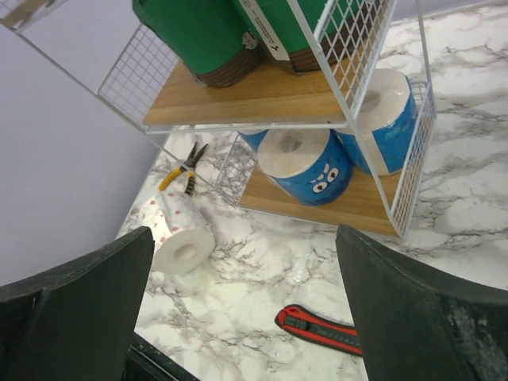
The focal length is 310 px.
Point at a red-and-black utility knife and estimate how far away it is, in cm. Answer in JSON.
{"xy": [317, 327], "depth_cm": 40.8}
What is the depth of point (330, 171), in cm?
43.5
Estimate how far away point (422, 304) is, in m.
0.07
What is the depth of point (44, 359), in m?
0.07
